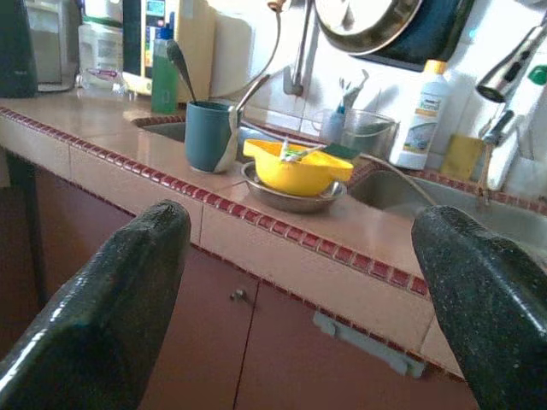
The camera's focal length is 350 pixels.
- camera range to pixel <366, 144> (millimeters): 765
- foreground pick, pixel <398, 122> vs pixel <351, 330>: pixel <351, 330>
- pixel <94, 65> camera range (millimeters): 1022
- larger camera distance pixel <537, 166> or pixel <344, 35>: pixel <344, 35>
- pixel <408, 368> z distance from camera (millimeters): 409
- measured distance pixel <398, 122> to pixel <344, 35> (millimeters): 232
